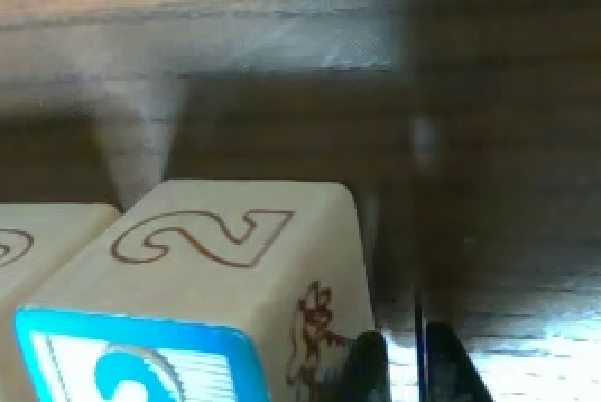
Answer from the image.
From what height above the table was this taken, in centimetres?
8.0
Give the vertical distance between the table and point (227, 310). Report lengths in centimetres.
2.7
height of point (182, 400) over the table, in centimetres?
2.9
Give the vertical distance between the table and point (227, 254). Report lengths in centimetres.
1.7
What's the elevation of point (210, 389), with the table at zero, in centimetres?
2.9
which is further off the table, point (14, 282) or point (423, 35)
point (14, 282)
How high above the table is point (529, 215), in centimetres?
0.0
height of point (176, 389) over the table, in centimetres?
2.9
